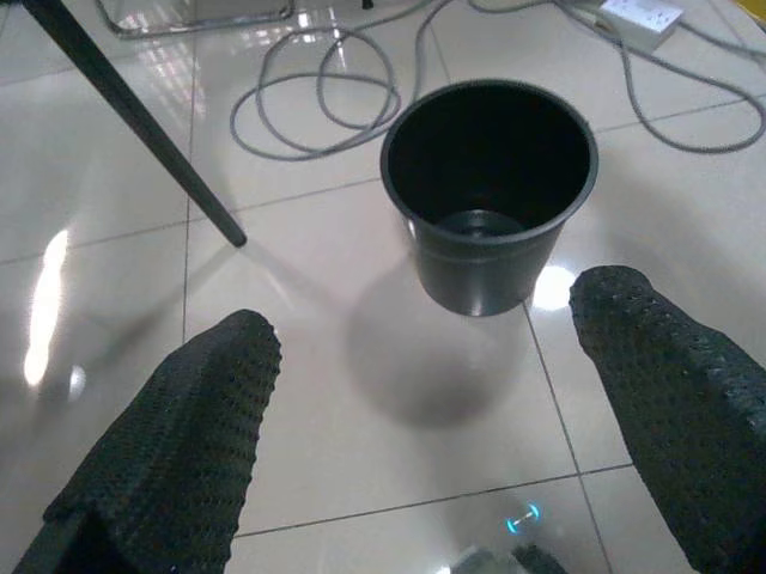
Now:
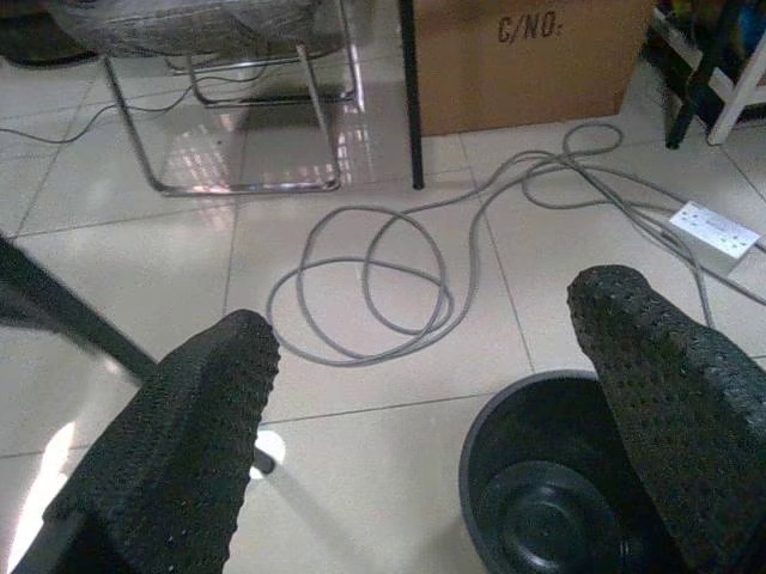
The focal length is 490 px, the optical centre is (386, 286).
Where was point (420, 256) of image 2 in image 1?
[370, 65]
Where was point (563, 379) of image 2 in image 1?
[471, 88]
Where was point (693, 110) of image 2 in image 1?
out of view
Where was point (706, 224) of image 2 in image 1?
[635, 6]
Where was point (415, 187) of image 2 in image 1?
[365, 7]
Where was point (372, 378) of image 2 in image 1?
[329, 166]
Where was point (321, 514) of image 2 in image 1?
[288, 270]
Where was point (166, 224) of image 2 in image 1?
[129, 63]
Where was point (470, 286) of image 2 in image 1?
[416, 85]
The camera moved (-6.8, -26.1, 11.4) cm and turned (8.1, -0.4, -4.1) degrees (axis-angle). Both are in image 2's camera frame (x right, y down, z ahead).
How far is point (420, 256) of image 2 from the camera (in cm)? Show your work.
Same point in image 1: (370, 65)
Lens distortion: small
With the camera's turn undone = (370, 65) rotated by (-8.1, 0.4, 4.1) degrees = (387, 143)
Parallax in y = 143 - 256 = -113 px
Pixels from centre = 143 - 286 = -143 px
Depth = (focal length * move down - pixels from centre * move ahead) / parallax = (490 * (-26.1) - (-143) * 11.4) / (-113) = (-12789 - (-1630.2)) / (-113) = -11158.8 / (-113) = 98.8 cm
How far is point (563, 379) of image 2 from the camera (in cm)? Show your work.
Same point in image 1: (471, 88)
Lens distortion: small
With the camera's turn undone = (471, 88) rotated by (-8.1, 0.4, 4.1) degrees = (482, 171)
Parallax in y = 171 - 379 = -208 px
Pixels from centre = 171 - 286 = -115 px
Depth = (focal length * move down - pixels from centre * move ahead) / parallax = (490 * (-26.1) - (-115) * 11.4) / (-208) = (-12789 - (-1311)) / (-208) = -11478 / (-208) = 55.2 cm
